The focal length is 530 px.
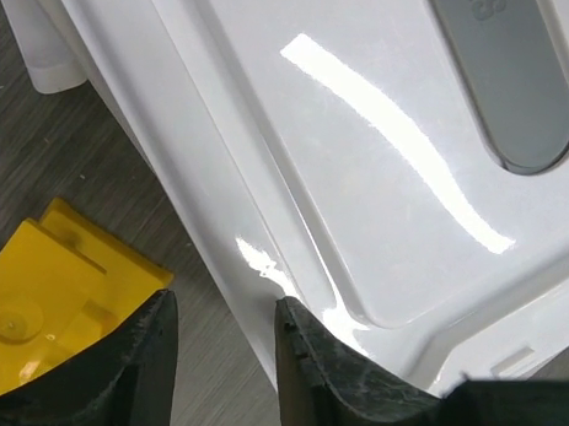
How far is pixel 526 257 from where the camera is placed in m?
0.21

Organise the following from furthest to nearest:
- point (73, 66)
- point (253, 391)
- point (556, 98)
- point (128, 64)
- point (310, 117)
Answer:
point (253, 391) → point (73, 66) → point (556, 98) → point (310, 117) → point (128, 64)

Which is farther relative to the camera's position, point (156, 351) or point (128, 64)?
point (128, 64)

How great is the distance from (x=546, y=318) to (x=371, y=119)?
98 mm

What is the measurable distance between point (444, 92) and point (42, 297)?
0.17 metres

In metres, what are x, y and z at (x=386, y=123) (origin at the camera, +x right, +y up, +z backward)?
(0.035, 0.031, -0.192)

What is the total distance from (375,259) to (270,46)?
8.2 cm

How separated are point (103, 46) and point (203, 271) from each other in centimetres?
18.6

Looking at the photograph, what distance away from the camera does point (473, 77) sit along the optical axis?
0.20m

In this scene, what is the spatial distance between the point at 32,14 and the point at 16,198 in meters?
0.10

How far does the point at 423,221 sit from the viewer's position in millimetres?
196

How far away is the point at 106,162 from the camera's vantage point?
28.9 cm

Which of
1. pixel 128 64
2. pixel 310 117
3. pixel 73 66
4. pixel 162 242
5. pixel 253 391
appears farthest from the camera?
pixel 253 391

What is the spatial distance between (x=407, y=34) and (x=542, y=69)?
5.3 centimetres

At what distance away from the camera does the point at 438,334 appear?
199mm

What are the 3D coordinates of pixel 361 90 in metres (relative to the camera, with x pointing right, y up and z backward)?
(0.026, 0.042, -0.189)

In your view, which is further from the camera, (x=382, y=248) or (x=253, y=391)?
(x=253, y=391)

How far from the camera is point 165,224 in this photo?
300 millimetres

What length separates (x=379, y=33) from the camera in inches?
7.47

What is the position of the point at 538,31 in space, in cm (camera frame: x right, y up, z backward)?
(9.1, 6.5, -20.4)

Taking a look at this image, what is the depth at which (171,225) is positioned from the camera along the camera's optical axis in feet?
0.99

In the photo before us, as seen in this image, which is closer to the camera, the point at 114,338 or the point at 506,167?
the point at 114,338

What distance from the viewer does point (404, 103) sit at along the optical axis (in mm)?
193
